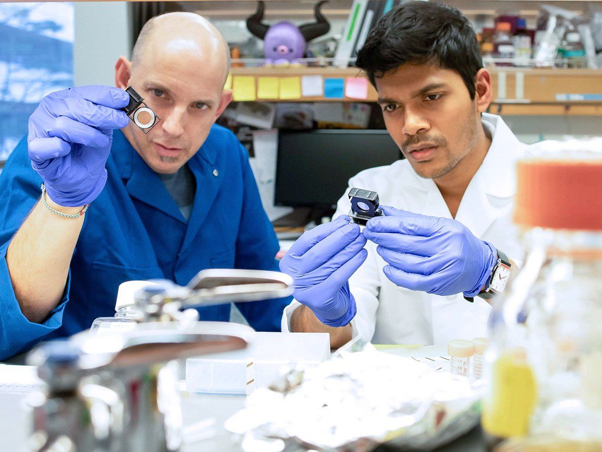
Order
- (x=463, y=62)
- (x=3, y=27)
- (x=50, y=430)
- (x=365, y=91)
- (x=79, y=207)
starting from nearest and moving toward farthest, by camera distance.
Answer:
(x=50, y=430) < (x=79, y=207) < (x=463, y=62) < (x=365, y=91) < (x=3, y=27)

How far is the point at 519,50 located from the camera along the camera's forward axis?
2768mm

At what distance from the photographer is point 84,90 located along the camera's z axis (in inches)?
44.6

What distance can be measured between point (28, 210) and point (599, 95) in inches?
97.4

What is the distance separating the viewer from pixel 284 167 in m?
3.07

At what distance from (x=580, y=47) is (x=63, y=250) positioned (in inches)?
102

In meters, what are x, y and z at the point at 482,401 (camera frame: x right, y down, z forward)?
(0.14, 0.13, 0.45)

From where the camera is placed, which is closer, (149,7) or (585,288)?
(585,288)

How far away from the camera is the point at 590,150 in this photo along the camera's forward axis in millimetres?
370

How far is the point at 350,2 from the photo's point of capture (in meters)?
2.99

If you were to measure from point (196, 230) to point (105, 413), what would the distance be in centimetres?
117

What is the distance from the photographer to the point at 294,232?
2934mm

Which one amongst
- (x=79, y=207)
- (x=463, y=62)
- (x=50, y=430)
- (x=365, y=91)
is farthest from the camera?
(x=365, y=91)

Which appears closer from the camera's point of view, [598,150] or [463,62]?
[598,150]

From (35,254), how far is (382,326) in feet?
2.79

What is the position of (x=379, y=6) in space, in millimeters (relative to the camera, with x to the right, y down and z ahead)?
(366, -1028, 2789)

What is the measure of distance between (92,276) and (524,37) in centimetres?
231

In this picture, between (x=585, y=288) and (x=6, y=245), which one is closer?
(x=585, y=288)

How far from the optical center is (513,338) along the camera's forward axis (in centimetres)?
39

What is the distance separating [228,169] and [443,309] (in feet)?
2.28

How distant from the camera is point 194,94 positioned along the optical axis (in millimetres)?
1365

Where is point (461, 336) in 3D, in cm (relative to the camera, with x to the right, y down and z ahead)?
(37, 25, 136)

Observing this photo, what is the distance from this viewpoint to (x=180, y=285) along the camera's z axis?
4.81 ft
